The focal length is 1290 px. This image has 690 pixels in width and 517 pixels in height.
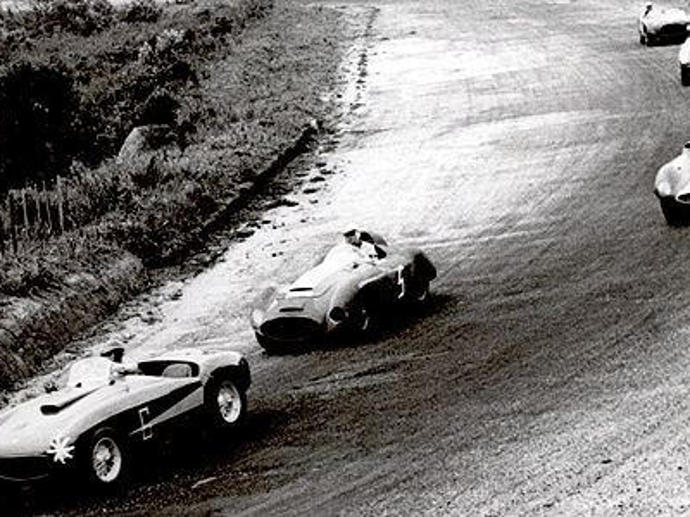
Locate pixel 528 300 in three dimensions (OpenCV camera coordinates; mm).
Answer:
(2323, 535, 16255)

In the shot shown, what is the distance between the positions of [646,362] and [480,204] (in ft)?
32.5

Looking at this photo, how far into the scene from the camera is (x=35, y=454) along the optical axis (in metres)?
11.0

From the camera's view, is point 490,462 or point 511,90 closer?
point 490,462

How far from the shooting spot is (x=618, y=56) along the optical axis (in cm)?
3619

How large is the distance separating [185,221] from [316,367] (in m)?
8.29

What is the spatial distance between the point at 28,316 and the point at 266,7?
38.7 m

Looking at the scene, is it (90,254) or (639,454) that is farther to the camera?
(90,254)

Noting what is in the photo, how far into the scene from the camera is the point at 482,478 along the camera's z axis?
10.5 m

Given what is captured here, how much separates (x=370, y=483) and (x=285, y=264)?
32.7 ft

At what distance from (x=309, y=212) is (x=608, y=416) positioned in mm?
12817

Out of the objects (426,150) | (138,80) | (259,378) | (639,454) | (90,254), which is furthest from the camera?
(138,80)

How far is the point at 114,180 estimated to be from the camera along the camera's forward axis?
24.8 m

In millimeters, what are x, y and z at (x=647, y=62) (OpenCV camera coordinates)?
(8074, -5226, 34137)

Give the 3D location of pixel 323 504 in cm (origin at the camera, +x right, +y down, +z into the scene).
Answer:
(-17, 199, 1046)

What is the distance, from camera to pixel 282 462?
38.3 ft

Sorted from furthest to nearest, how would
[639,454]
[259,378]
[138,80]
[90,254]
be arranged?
[138,80] → [90,254] → [259,378] → [639,454]

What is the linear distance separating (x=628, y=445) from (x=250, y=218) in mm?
13567

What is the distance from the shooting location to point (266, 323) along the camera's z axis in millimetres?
15582

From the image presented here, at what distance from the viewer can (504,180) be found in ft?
79.2

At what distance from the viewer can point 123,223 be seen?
2150 cm

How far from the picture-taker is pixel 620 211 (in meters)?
20.4

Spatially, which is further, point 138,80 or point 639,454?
point 138,80
